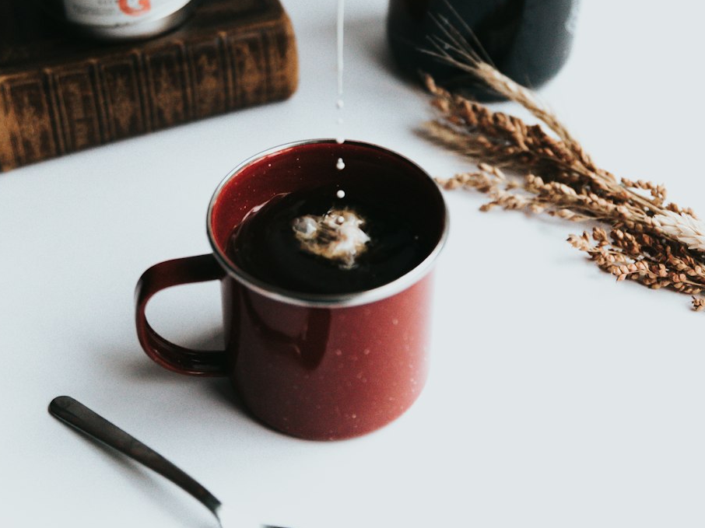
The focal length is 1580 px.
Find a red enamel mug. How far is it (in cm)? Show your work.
Location: (312, 330)
Edges: (282, 430), (352, 141)
Size in the image = sqrt((352 - 282)**2 + (430 - 141)**2) = 297 px
Real size ~ 11.4 cm
Distance = focal length * real size / size in the image = 1580 * 11.4 / 297 = 60.6 cm
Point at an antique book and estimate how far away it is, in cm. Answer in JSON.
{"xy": [128, 73], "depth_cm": 74.6}
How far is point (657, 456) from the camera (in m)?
0.619
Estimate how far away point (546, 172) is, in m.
0.740
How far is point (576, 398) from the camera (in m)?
0.641
